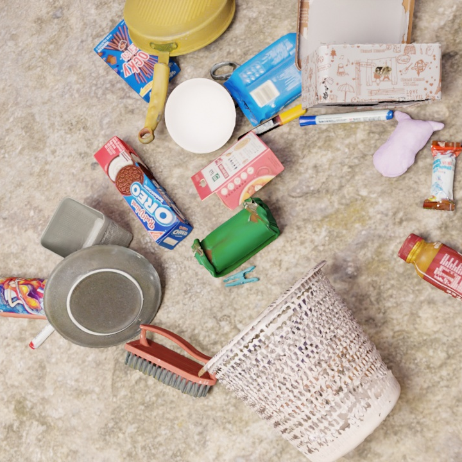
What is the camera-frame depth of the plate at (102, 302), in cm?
89.8
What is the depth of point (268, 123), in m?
0.958
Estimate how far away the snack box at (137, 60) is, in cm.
106.5
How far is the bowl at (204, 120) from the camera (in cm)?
96.6
